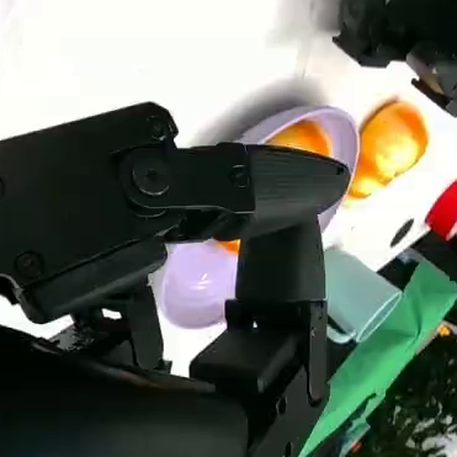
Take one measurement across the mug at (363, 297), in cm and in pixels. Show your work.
Real size ≈ 9.1 cm
Edges: (362, 263), (365, 339)
Size in the image = √((365 - 362)² + (339 - 263)²) = 76 px
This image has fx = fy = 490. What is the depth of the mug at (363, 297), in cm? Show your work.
Depth = focal length · real size / size in the image = 490 · 9.1 / 76 = 58.7 cm
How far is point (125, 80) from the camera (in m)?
0.216
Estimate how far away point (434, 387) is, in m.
4.174
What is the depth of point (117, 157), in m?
0.077
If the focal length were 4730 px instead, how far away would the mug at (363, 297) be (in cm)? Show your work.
Depth = focal length · real size / size in the image = 4730 · 9.1 / 76 = 566.4 cm
